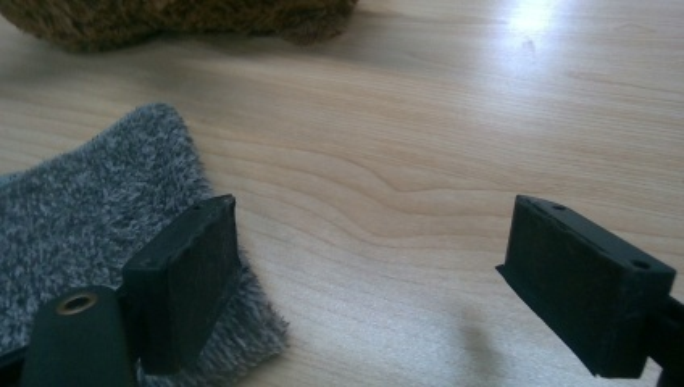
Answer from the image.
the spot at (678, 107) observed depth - 173 mm
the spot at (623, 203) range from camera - 142 mm
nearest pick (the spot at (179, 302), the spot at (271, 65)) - the spot at (179, 302)
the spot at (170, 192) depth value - 152 mm
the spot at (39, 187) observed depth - 165 mm
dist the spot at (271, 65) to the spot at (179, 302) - 196 mm
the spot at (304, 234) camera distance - 148 mm
